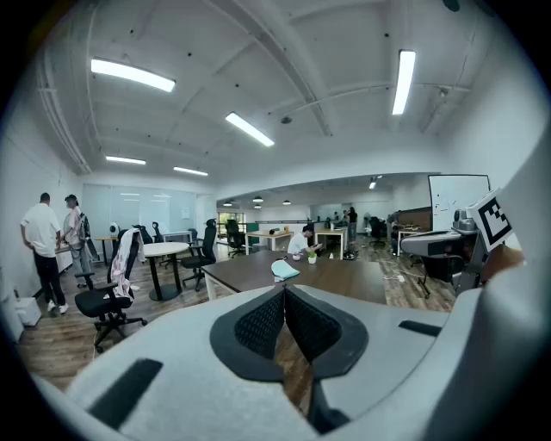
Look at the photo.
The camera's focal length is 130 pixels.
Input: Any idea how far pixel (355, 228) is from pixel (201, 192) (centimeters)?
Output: As the crow flies, pixel (355, 228) to pixel (201, 192) is 670.0 cm.
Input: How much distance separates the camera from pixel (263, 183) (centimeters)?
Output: The distance from the camera to pixel (263, 183) is 431.0 cm.
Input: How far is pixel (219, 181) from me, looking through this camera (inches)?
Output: From the viewpoint of this photo, pixel (219, 181) is 225.1 in away.
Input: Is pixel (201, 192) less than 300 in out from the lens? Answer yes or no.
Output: yes
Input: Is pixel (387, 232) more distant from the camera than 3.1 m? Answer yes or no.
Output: yes
